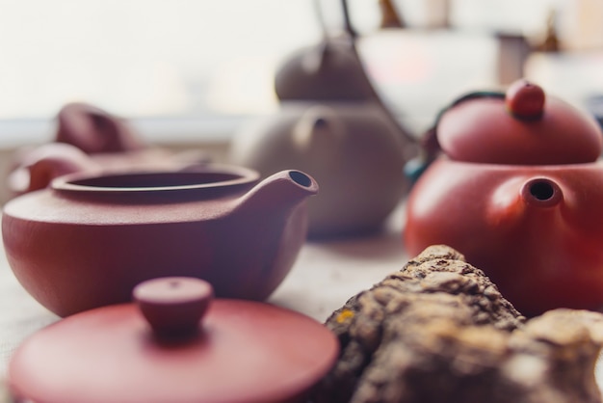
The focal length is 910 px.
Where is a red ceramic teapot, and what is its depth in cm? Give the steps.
Location: (91, 150)
Opposite edges: (12, 160), (204, 152)
Size in pixels = sqrt((204 - 12)^2 + (160 - 152)^2) = 192 px
Physical size: about 10.4 cm
Depth = focal length * physical size / size in pixels = 910 * 10.4 / 192 = 49.3 cm
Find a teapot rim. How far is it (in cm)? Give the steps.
Location: (156, 179)
Opposite edges: (50, 185), (258, 175)
Size in pixels = sqrt((258 - 50)^2 + (185 - 175)^2) = 208 px
Physical size: about 8.5 cm
Depth = focal length * physical size / size in pixels = 910 * 8.5 / 208 = 37.2 cm
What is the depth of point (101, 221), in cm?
30.9
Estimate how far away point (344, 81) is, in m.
0.472
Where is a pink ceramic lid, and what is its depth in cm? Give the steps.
Location: (517, 128)
Opposite edges: (436, 126), (600, 134)
Size in pixels = sqrt((600 - 436)^2 + (134 - 126)^2) = 164 px
Physical size: about 6.2 cm
Depth = focal length * physical size / size in pixels = 910 * 6.2 / 164 = 34.4 cm
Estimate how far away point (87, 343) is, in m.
0.265
